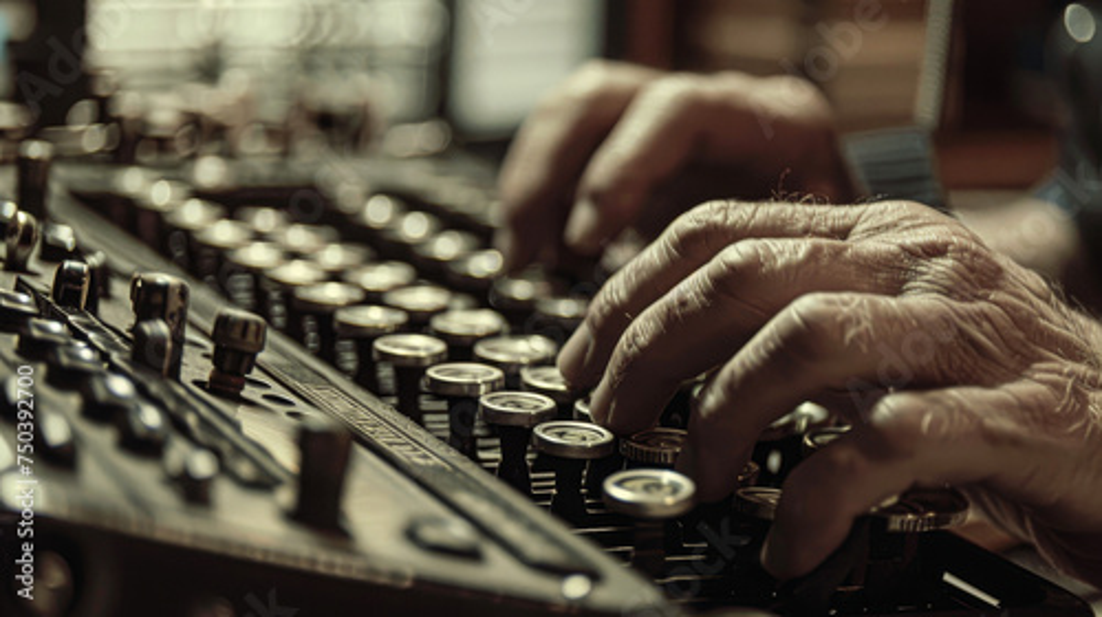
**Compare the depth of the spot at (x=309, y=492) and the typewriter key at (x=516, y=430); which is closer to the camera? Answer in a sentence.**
Of the spot at (x=309, y=492) and the typewriter key at (x=516, y=430), the camera is closer to the spot at (x=309, y=492).

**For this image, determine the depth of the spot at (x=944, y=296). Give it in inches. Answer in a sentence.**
In camera coordinates, the spot at (x=944, y=296) has a depth of 13.7 inches.

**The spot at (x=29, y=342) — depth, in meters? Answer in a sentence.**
Seen from the camera, the spot at (x=29, y=342) lies at a depth of 0.310 meters.

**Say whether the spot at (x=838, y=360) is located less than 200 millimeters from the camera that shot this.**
no

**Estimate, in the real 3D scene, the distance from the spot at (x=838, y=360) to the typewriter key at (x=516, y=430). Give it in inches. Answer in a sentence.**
The direct distance between the spot at (x=838, y=360) and the typewriter key at (x=516, y=430) works out to 2.9 inches.

